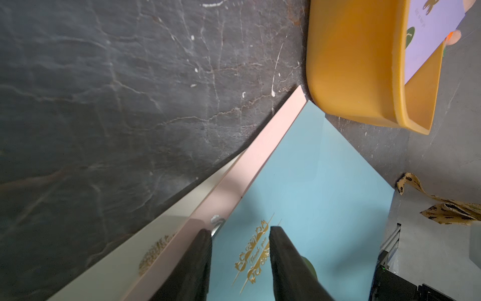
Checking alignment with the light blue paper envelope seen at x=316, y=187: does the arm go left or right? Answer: Right
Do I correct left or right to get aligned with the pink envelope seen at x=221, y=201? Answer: Left
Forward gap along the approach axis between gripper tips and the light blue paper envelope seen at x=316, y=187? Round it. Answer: 6 cm
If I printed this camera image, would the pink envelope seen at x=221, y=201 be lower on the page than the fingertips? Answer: No
